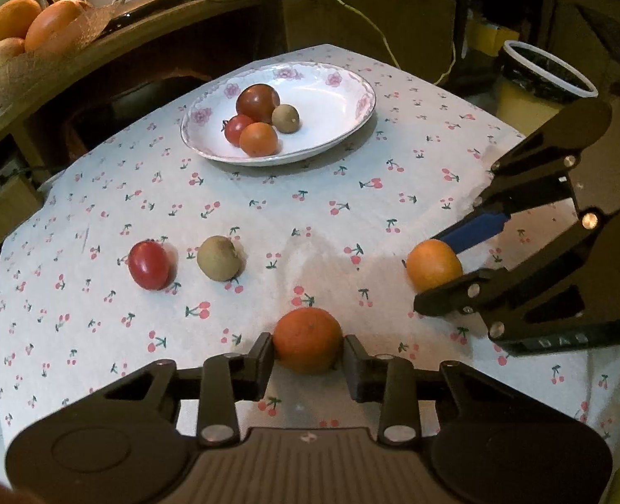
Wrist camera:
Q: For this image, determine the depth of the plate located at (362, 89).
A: Estimated at 26.8 cm.
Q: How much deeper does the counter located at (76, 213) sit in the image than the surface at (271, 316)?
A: Approximately 7.6 cm.
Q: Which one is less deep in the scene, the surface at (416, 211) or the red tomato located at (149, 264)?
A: It's the red tomato located at (149, 264).
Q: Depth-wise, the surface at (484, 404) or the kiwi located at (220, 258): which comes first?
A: The surface at (484, 404) is closer to the camera.
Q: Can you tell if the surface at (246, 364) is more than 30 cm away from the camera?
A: No.
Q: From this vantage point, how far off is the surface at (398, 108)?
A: Roughly 29.4 cm.
